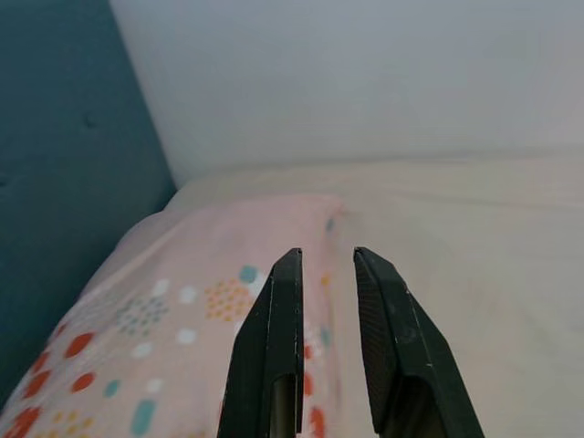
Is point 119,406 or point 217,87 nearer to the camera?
point 119,406

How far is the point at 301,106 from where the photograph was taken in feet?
2.793

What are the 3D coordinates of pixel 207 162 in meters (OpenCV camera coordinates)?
(-0.220, -0.136, 0.947)

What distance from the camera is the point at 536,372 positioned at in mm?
444

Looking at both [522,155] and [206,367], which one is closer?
[206,367]

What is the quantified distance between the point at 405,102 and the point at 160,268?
2.133 ft

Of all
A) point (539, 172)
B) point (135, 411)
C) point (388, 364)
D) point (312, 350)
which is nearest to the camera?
point (388, 364)

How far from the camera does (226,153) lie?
928mm

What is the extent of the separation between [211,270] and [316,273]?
14.4cm

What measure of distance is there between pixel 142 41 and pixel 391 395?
0.905 metres

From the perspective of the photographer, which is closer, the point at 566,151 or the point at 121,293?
the point at 121,293

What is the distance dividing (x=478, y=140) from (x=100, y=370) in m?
0.877

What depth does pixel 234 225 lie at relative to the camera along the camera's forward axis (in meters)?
0.517

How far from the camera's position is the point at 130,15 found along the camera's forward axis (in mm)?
771

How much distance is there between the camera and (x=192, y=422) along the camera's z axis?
0.301 meters

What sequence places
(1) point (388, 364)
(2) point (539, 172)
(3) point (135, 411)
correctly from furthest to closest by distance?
(2) point (539, 172), (3) point (135, 411), (1) point (388, 364)

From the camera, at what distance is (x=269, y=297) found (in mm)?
85

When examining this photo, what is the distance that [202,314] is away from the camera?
15.32 inches

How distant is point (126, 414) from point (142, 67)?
745 millimetres

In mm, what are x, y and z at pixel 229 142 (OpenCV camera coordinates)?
(-157, -180, 910)

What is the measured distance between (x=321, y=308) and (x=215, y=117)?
0.583 metres

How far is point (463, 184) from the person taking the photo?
0.798m

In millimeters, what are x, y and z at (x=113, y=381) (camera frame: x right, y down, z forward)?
(-161, 148, 329)
